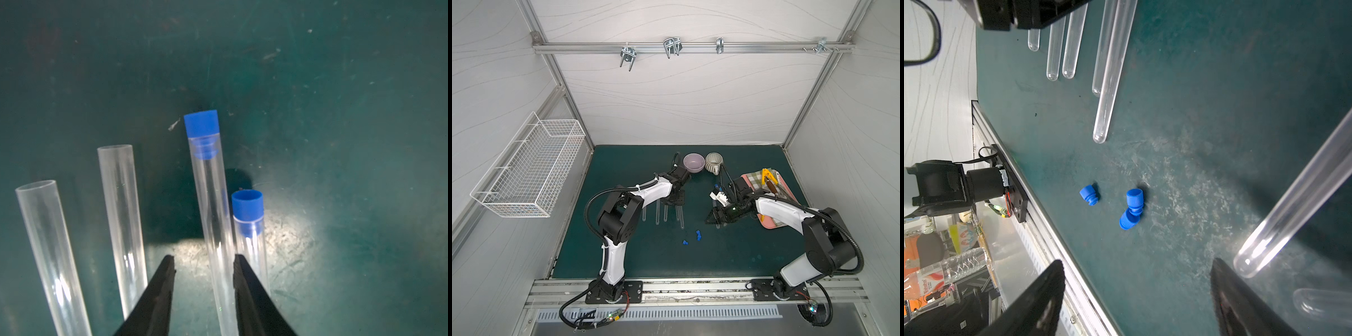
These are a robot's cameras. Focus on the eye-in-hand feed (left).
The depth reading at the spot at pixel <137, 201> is 9.5 centimeters.
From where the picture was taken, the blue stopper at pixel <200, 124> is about 8.1 centimeters away.
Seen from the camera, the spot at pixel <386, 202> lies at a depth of 11.2 centimeters.
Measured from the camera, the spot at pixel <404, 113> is 10.2 centimeters away.
